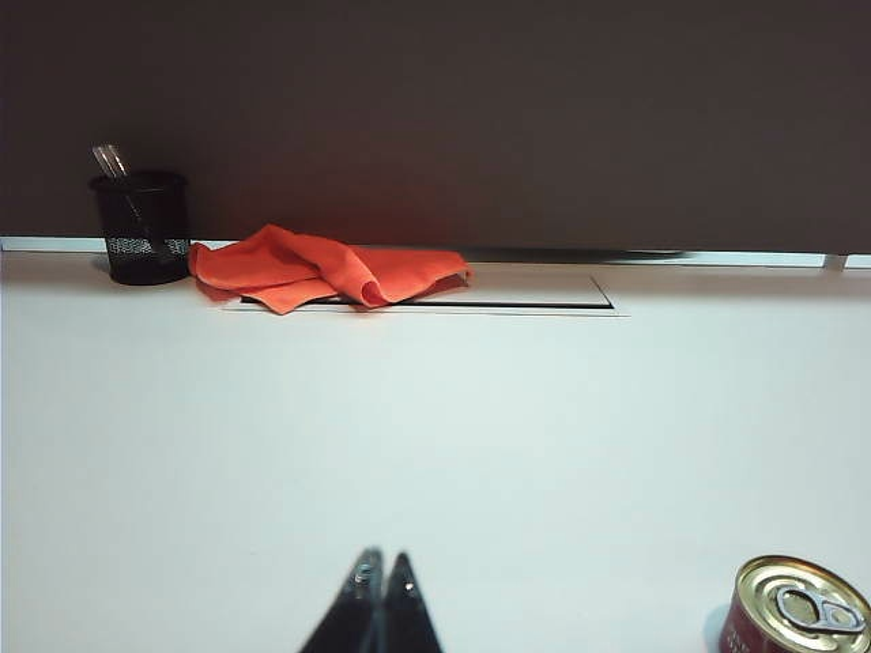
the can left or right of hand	right
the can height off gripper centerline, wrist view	14.4 centimetres down
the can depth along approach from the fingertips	10.4 centimetres
